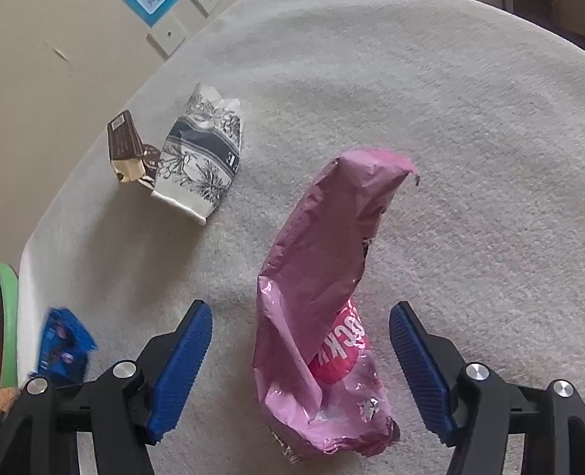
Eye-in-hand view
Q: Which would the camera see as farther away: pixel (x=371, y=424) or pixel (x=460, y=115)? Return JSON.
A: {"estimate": "pixel (x=460, y=115)"}
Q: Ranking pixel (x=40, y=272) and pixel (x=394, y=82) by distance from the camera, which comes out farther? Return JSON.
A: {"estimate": "pixel (x=40, y=272)"}
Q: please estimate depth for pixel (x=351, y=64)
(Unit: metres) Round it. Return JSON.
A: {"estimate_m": 0.21}
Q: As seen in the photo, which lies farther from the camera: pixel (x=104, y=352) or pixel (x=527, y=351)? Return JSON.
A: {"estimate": "pixel (x=104, y=352)"}
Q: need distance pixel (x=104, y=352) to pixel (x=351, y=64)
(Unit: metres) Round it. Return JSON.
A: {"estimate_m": 0.29}
